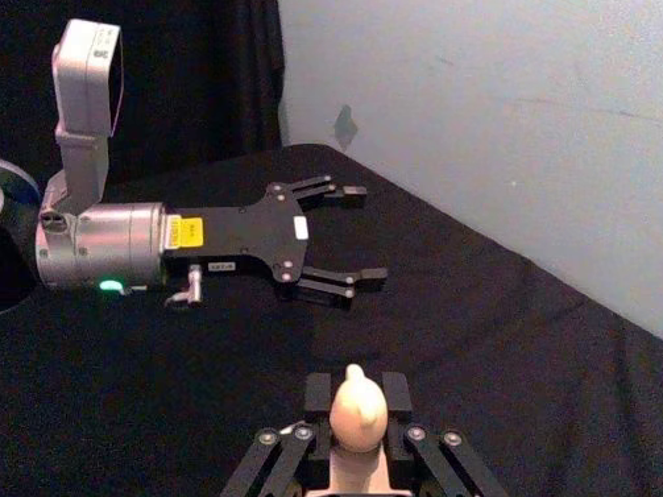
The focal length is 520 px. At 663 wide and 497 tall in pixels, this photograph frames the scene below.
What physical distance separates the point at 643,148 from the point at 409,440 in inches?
15.44

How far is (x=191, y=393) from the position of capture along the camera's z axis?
1.342ft

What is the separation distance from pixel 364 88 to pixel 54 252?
52.4 cm

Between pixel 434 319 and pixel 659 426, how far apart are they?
18.6cm

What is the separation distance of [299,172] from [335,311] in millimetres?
335

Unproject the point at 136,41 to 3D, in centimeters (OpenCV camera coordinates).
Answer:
(-32.1, -34.1, 83.4)

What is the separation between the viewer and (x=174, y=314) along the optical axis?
492mm

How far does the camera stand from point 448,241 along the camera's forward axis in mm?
592

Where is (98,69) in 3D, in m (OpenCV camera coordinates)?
(-0.101, -0.078, 0.221)

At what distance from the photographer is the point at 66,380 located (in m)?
0.418

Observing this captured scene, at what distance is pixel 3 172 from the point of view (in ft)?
1.107

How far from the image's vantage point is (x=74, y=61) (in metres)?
0.219

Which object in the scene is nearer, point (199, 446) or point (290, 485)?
point (290, 485)

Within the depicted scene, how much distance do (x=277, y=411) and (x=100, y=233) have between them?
18.1 cm

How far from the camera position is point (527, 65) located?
0.488 metres

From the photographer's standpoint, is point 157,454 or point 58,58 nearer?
point 58,58

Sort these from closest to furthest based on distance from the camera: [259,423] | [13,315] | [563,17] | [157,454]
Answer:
[157,454]
[259,423]
[563,17]
[13,315]

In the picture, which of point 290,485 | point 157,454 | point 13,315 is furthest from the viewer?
point 13,315

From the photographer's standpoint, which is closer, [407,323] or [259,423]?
[259,423]

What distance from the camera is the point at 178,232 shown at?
1.135 ft

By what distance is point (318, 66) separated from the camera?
0.821 metres

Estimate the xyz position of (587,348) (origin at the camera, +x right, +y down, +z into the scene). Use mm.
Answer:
(216, 84, 440)

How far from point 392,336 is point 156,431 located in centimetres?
20.5
